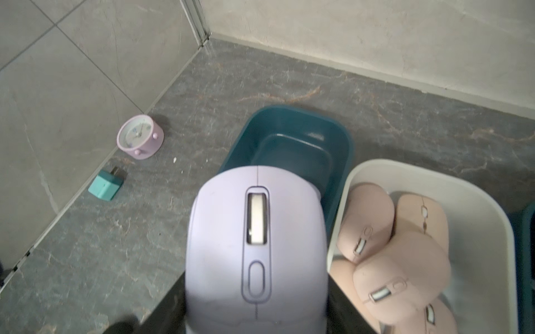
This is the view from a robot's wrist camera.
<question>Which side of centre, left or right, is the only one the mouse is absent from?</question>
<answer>left</answer>
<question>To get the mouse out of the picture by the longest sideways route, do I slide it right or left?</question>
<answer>left</answer>
